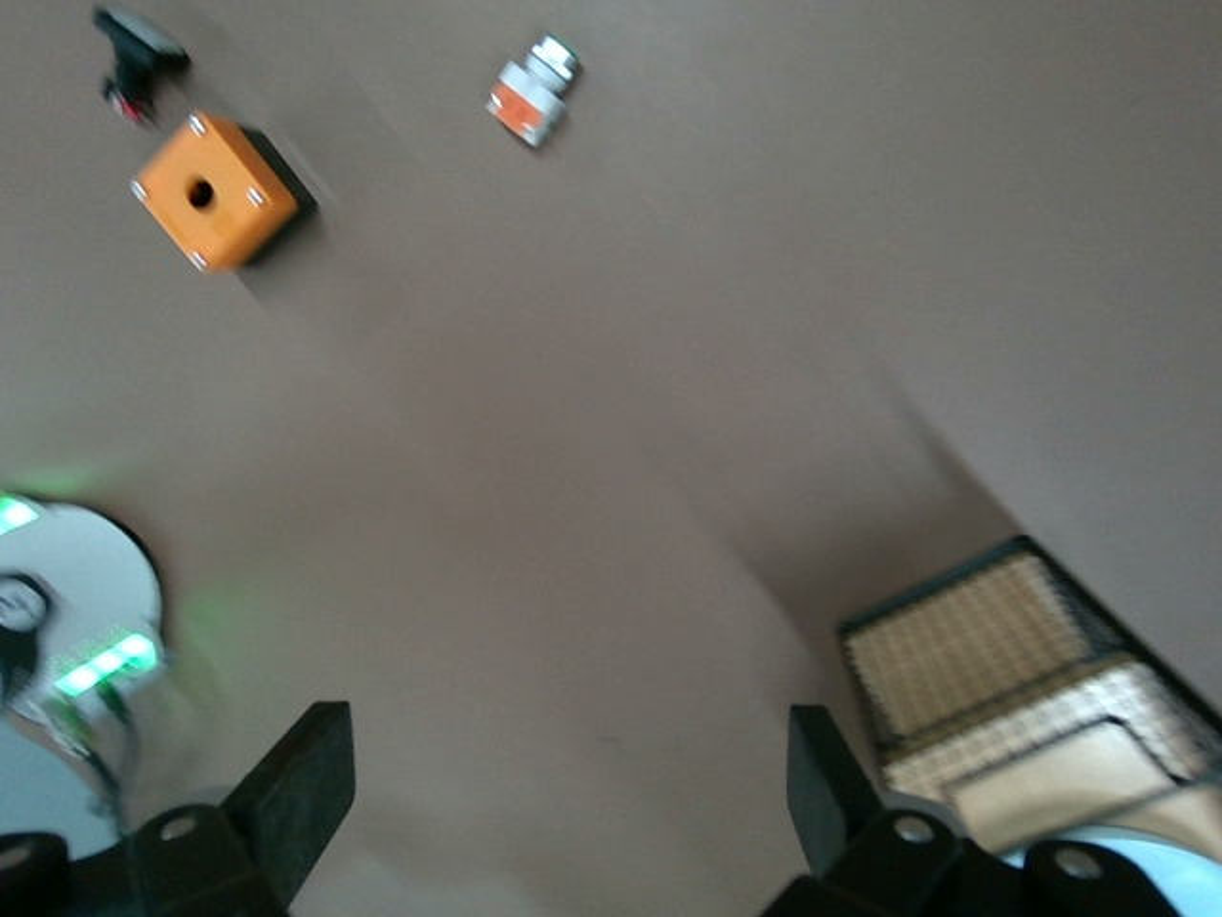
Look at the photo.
**i wonder if the orange box at pixel x=210, y=186 is wider than 0.2 m**
No

**What's the camera's distance to the orange box at pixel x=210, y=186?**
Roughly 0.506 m.

